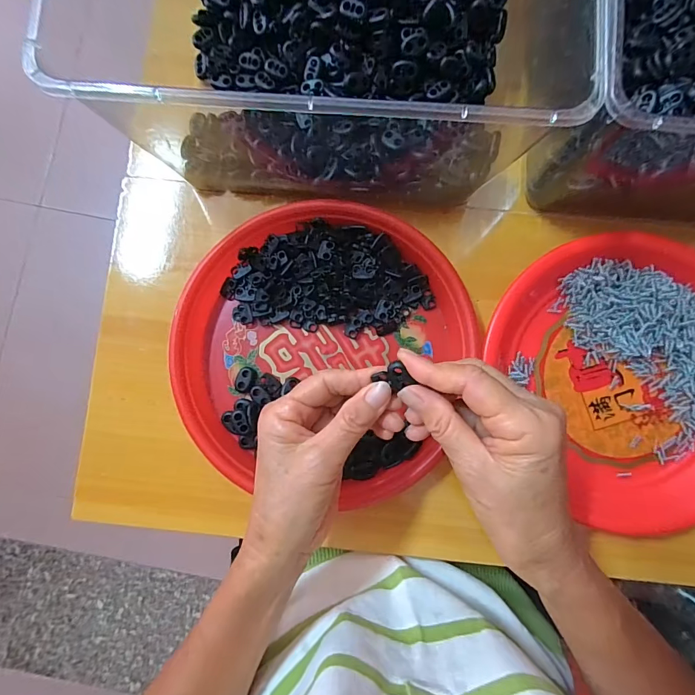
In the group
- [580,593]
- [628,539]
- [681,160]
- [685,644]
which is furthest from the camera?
[685,644]

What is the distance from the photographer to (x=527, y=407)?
0.198 m

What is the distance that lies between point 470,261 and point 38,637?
3.692 ft

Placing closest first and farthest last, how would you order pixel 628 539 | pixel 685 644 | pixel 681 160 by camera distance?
pixel 681 160, pixel 628 539, pixel 685 644

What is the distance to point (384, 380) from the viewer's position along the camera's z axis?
0.239 m

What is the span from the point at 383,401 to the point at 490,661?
0.178 m

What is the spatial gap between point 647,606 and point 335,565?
0.767m

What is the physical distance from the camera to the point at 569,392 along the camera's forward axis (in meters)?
0.325

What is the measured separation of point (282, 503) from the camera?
0.720 ft

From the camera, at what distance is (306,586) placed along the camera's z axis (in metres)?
0.325

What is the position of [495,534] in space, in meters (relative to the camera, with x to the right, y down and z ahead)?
(0.080, 0.101, 0.209)

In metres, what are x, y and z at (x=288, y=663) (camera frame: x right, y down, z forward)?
(-0.043, 0.230, 0.282)

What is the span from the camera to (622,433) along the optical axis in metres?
0.324

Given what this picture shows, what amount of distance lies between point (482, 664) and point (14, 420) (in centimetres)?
107.0

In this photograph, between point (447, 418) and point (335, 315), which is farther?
point (335, 315)

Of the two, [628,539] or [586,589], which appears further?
[628,539]

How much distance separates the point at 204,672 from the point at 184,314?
24.4 centimetres

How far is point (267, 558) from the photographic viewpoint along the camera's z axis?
0.724ft

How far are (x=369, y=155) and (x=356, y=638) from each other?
13.48 inches

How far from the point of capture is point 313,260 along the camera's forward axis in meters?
0.322

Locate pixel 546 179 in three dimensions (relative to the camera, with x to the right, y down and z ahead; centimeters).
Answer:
(15.9, -13.4, 30.9)

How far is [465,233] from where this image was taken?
0.458 m

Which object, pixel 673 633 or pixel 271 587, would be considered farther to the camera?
pixel 673 633
